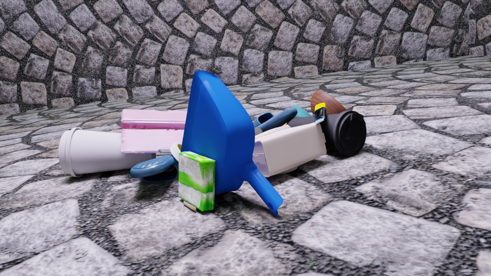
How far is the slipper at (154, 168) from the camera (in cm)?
81.2
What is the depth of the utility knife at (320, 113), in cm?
83.6
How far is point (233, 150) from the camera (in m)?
0.614
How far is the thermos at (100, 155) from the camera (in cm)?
93.1
